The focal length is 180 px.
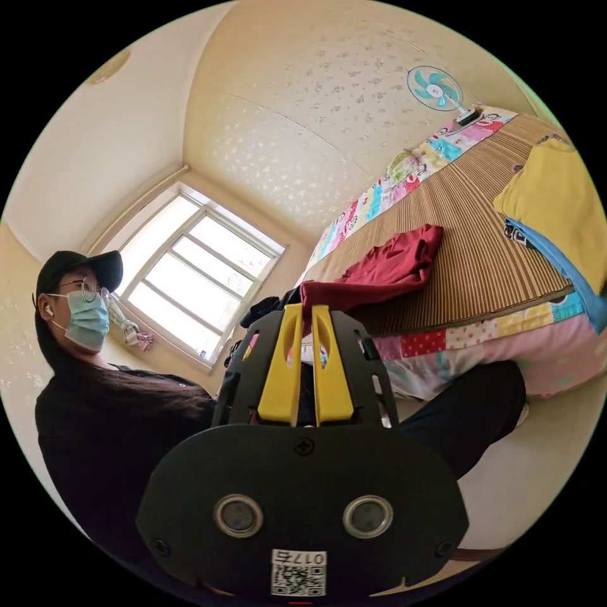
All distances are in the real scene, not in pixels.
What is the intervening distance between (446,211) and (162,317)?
7.711 ft

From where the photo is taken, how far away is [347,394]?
0.065 metres

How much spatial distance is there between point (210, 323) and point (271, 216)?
1.535 meters

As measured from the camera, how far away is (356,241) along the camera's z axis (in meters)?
0.975

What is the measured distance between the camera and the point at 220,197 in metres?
1.948

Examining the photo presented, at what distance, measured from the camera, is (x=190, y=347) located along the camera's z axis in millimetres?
1598

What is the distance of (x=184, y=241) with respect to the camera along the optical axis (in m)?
1.865

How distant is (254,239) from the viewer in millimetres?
2209

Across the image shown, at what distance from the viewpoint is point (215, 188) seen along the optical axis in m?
1.926

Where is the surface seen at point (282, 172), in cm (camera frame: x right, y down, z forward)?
(-22.1, -143.4, 153.4)

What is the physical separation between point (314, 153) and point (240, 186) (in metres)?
1.094

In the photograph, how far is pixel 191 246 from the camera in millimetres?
1884

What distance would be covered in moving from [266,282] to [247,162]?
4.696 ft

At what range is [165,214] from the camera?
1836mm

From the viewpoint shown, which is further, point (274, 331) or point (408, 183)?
point (408, 183)

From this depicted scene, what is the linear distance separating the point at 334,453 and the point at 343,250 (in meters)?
1.148

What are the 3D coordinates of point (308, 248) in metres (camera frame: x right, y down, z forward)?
(0.065, -0.797, 2.272)

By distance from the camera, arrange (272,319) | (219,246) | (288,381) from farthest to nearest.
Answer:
(219,246), (272,319), (288,381)

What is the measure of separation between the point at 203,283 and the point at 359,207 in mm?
1794

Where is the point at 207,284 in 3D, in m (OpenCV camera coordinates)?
(-1.116, -0.277, 1.854)

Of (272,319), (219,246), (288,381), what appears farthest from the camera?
(219,246)

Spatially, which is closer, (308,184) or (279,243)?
(308,184)
